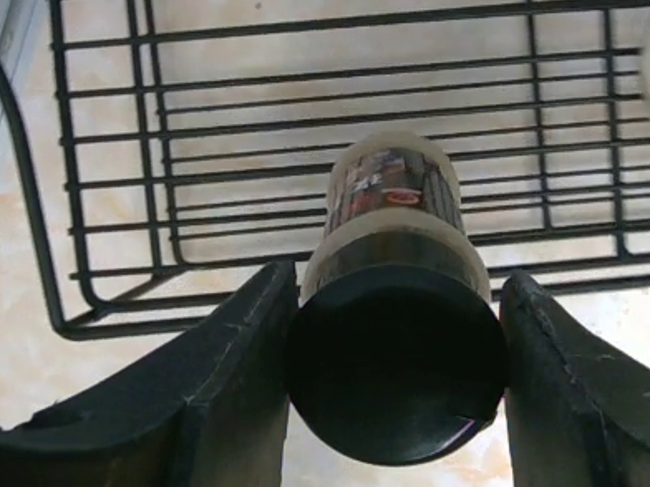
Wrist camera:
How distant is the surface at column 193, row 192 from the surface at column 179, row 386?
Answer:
About 13.6 in.
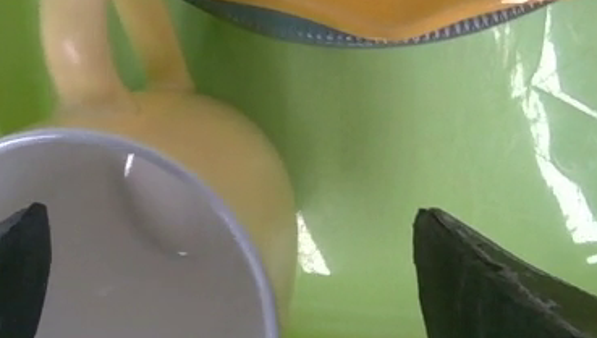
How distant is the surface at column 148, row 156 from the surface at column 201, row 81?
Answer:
About 4.1 in.
